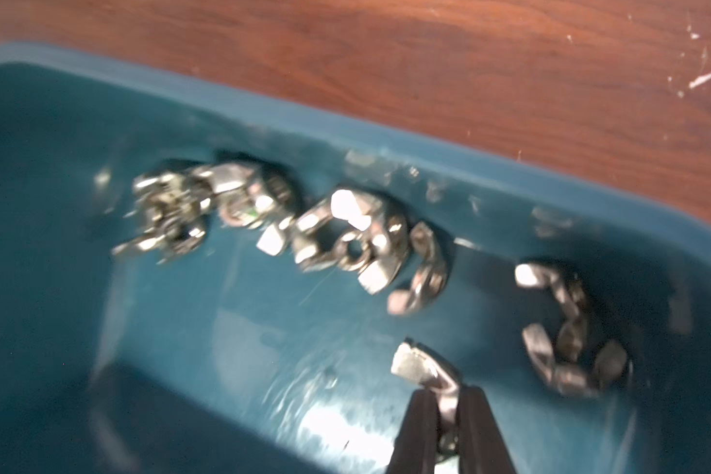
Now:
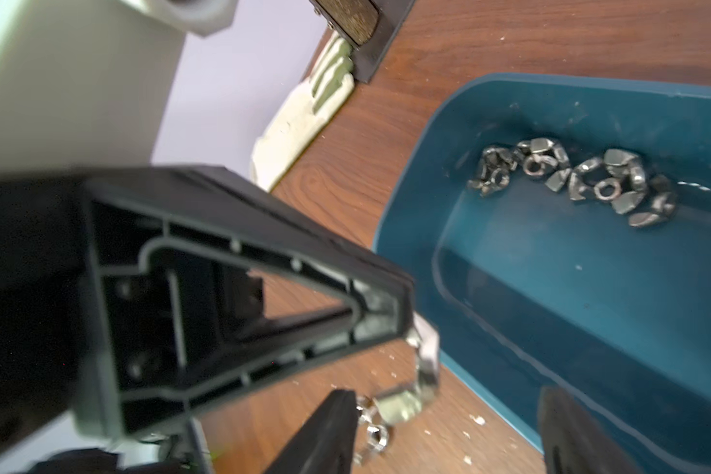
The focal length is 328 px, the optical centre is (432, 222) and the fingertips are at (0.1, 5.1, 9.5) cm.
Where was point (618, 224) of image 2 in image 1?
[373, 306]
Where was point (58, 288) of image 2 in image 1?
out of view
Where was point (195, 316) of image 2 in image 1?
out of view
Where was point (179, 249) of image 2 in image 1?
out of view
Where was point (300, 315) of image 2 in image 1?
out of view
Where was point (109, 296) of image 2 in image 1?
out of view
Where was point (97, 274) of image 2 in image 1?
out of view
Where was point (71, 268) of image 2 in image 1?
out of view
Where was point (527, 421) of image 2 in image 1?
out of view
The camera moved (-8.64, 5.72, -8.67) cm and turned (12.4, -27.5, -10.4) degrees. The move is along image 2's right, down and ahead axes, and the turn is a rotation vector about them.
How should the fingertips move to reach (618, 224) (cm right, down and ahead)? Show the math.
Same point in image 1: (373, 306)
Lens distortion: small
Corrected for the turn = (373, 306) rotated by (-12.4, 27.5, 10.4) degrees = (512, 392)
Disparity in y = 392 - 224 = 168 px
Pixels from centre = 392 - 222 = 170 px
Depth = (focal length × move down - pixels from centre × move ahead) / disparity = (328 × 5.72 - 170 × (-8.67)) / 168 = (1876.16 - (-1473.9)) / 168 = 3350.06 / 168 = 19.9 cm
Right of the camera = (x - centre x) × depth / focal length = (618 - 432) × 19.9 / 328 = 11.3 cm
Down from the camera = (y - centre y) × depth / focal length = (224 - 222) × 19.9 / 328 = 0.1 cm
From the fingertips = (right, down, depth) - fingertips = (11.3, 0.1, 19.9) - (0.1, 5.1, 9.5) = (11.2, -5.0, 10.4) cm
If I closed now, would that point be between the fingertips? no
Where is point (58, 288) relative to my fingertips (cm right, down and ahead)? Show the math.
Same point in image 1: out of view, so can't triangulate
Depth by eye ≈ 8.2 cm
Right of the camera ≈ -9.4 cm
Down from the camera ≈ 1.5 cm
From the fingertips = (right, down, depth) - fingertips = (-9.4, 1.5, 8.2) - (0.1, 5.1, 9.5) = (-9.5, -3.6, -1.3) cm
If I closed now, would that point be between the fingertips? no
